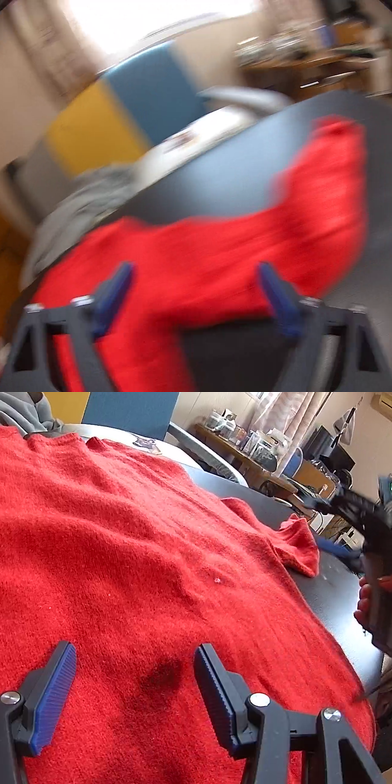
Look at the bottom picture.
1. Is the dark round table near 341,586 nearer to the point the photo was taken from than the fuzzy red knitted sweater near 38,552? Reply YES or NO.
NO.
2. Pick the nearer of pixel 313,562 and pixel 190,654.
pixel 190,654
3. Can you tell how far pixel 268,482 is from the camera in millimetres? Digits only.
1320
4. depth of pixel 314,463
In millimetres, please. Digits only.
2029
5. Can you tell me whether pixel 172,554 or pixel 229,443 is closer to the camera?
pixel 172,554
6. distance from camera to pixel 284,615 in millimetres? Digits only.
237
